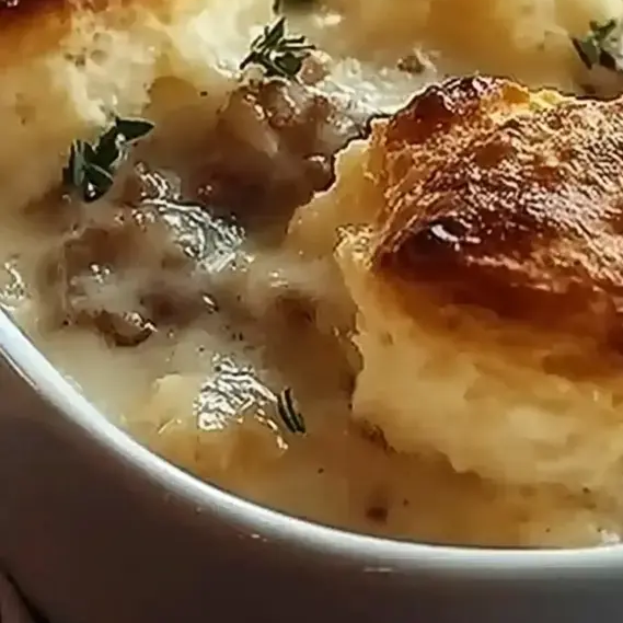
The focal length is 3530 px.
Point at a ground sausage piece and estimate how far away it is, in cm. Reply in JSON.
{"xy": [273, 146], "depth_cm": 47.1}
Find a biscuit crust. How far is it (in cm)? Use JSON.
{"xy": [588, 225], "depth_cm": 42.0}
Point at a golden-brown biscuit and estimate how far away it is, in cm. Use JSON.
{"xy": [593, 297], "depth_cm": 41.0}
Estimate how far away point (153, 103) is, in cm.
47.9
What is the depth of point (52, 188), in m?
0.468
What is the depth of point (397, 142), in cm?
44.7
